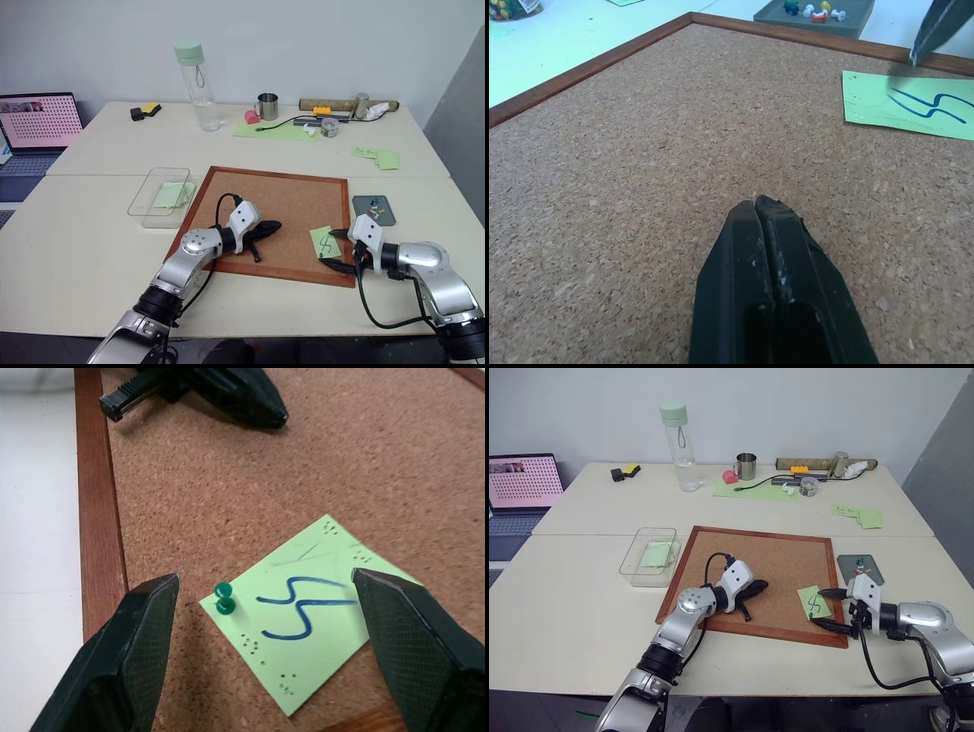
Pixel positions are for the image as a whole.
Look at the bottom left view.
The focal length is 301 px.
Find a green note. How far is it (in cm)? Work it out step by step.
Position in the image: (316, 606)
Edge pixels: (275, 550), (356, 652)
Size in the image = sqrt((356 - 275)^2 + (652 - 550)^2) = 130 px
Actual size ≈ 5.2 cm
Depth = focal length * actual size / size in the image = 301 * 5.2 / 130 = 12.0 cm
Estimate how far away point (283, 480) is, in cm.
15.8
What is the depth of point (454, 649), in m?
0.06
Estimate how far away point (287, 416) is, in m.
0.17
